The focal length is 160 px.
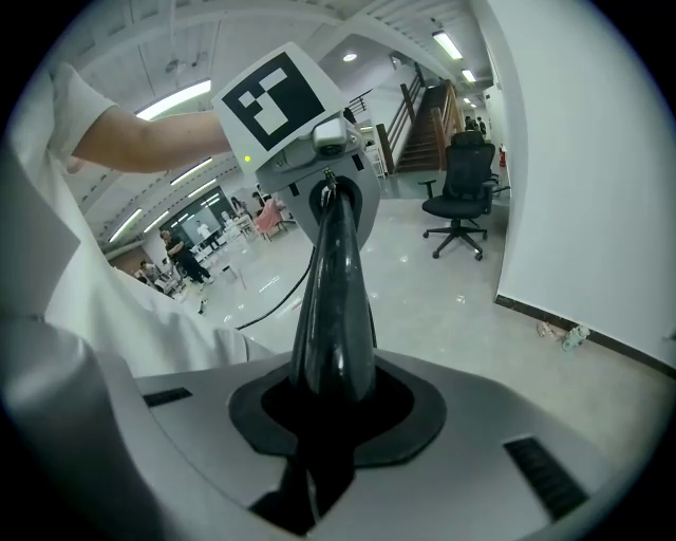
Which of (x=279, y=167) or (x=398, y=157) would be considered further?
(x=398, y=157)

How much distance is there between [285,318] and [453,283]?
4.963 feet

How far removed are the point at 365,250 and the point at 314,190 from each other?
5.843 feet

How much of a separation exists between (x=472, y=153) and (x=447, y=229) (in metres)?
0.803

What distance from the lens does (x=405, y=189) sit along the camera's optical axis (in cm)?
234.5

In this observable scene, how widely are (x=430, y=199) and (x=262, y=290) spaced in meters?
2.252

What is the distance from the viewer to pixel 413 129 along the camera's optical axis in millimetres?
3396

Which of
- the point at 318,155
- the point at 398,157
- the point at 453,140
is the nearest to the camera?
the point at 318,155

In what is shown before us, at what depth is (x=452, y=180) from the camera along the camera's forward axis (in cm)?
129.9

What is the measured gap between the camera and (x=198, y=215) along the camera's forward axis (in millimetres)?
4019

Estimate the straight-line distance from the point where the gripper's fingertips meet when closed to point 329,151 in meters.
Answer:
0.149

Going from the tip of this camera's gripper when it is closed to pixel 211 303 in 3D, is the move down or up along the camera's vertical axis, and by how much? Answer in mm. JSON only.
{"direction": "down", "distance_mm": 561}

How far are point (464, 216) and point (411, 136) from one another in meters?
4.258

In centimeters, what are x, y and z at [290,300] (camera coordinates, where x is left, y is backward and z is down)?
(53.3, -164.6, 34.3)

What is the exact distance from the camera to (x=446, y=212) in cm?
110.0

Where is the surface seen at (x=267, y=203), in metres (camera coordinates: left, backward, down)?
(1.807, -3.584, -1.614)

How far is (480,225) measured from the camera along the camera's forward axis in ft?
4.402

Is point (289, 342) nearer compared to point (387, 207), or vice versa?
point (289, 342)

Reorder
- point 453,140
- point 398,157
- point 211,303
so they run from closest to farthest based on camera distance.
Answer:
1. point 453,140
2. point 211,303
3. point 398,157

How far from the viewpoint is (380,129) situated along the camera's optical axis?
3.007 m

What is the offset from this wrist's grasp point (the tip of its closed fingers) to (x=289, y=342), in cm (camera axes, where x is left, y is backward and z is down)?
(41.3, -110.8, 56.1)

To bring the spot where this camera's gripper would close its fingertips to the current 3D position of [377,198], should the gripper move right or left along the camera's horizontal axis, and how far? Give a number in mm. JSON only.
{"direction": "right", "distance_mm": 45}

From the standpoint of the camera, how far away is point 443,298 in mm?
1064

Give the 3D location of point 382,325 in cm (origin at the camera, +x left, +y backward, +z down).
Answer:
(-30.0, -108.1, 41.0)

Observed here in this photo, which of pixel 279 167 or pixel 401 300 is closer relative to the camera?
pixel 279 167

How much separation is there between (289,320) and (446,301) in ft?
4.349

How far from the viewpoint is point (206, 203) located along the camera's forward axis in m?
4.002
